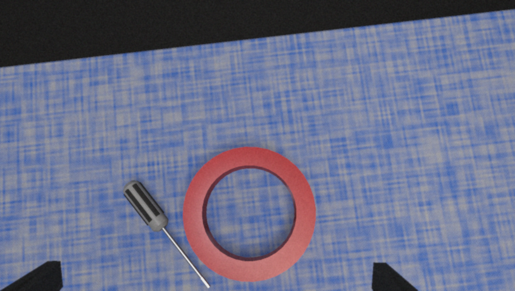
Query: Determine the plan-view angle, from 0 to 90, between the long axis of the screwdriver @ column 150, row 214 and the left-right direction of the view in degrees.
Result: 50 deg
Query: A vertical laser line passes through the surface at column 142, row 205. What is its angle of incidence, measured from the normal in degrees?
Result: 7 deg
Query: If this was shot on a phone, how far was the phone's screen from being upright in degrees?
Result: 80 deg
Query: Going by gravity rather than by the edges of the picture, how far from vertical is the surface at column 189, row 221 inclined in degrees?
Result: 90 deg
